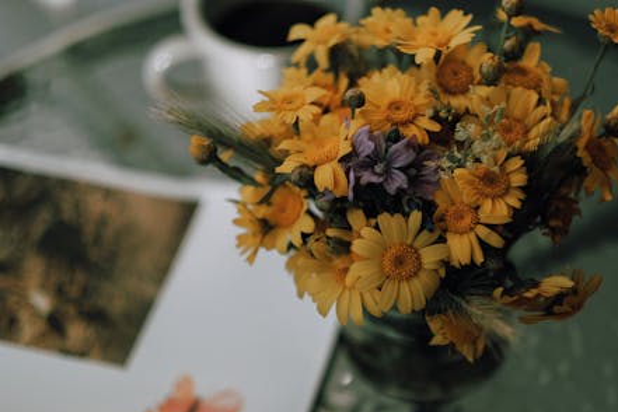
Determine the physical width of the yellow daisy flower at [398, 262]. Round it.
Somewhere near 4 cm.
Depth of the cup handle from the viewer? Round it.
Depth: 81 cm.
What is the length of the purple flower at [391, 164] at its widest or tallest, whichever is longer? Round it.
4 cm or so.
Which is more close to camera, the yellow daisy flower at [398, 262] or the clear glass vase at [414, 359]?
That would be the yellow daisy flower.
